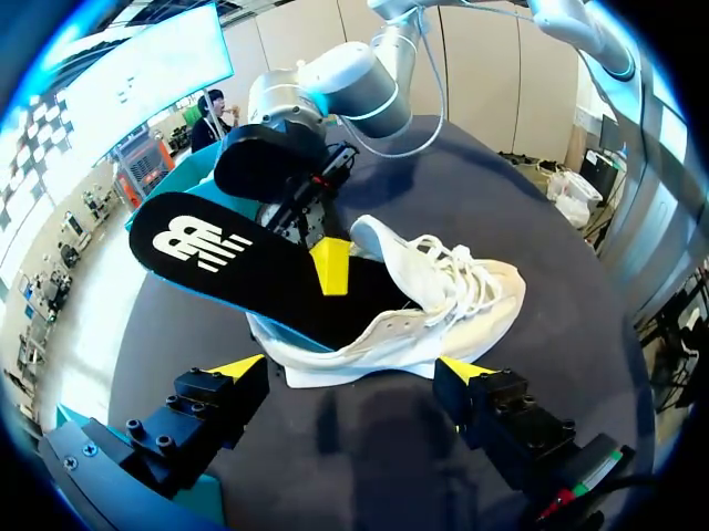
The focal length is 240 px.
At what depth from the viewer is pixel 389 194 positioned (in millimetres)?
433

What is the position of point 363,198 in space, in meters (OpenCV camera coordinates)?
(0.023, -0.140, 0.436)

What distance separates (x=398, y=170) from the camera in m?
0.493

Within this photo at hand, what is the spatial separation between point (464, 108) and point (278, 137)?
228.4 cm

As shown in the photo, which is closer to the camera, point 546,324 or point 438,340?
point 438,340

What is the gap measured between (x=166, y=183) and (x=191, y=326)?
464mm

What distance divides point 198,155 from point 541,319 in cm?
92.5

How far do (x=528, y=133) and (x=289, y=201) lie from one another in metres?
2.805

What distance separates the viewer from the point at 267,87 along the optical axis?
22.6 cm

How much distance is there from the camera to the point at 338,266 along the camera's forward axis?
16.7cm

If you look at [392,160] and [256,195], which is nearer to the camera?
[256,195]

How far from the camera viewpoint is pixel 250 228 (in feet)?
0.468

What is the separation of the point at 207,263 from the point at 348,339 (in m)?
0.107

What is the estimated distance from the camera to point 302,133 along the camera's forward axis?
201mm

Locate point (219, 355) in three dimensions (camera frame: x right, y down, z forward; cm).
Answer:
(-18.0, 11.5, 26.8)

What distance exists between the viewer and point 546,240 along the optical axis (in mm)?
300

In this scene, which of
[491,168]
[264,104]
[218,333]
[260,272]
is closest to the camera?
[260,272]

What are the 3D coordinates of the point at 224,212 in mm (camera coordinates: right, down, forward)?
(-82, -38, 132)

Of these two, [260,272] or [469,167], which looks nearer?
[260,272]

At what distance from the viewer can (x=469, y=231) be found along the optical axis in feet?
1.113

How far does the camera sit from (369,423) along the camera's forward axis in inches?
7.78

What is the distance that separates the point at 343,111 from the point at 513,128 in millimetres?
2515

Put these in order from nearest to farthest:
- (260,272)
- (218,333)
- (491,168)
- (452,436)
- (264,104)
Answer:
(260,272) → (452,436) → (264,104) → (218,333) → (491,168)
